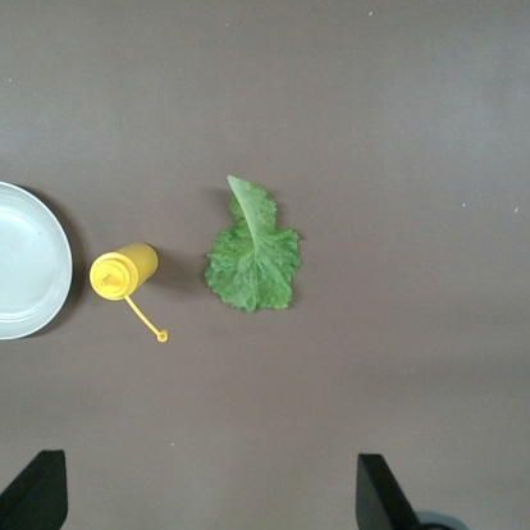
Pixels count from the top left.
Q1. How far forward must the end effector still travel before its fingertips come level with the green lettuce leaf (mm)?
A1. ~446 mm

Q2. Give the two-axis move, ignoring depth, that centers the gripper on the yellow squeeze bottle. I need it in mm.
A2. left by 111 mm, then up by 33 mm

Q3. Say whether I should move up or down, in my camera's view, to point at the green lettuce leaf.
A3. up

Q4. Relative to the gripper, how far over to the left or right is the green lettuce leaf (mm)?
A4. right by 20 mm

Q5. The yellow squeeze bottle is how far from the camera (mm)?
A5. ~481 mm

